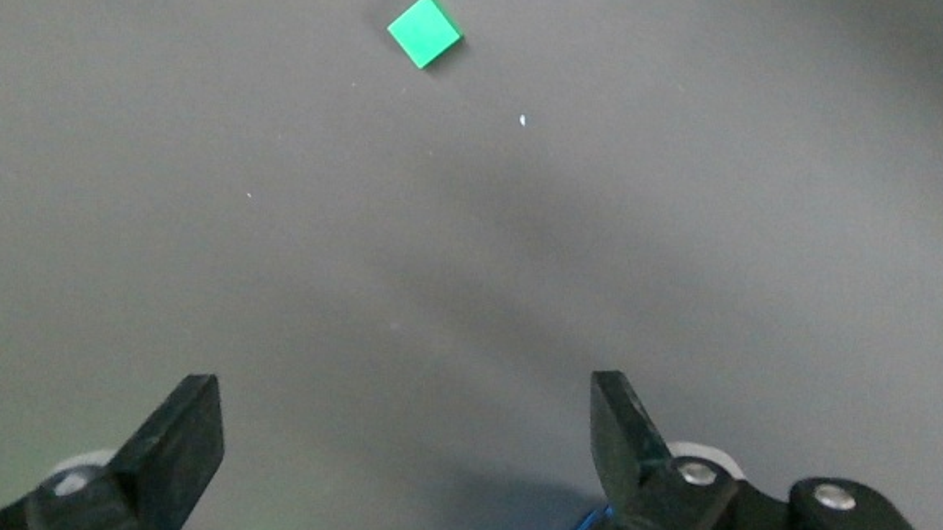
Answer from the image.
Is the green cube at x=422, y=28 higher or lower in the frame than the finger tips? In the frame, the green cube at x=422, y=28 appears higher than the finger tips.
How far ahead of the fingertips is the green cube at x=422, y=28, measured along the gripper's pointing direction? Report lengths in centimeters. The green cube at x=422, y=28: 28.3 cm.
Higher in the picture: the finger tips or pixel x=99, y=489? The finger tips are higher in the picture.
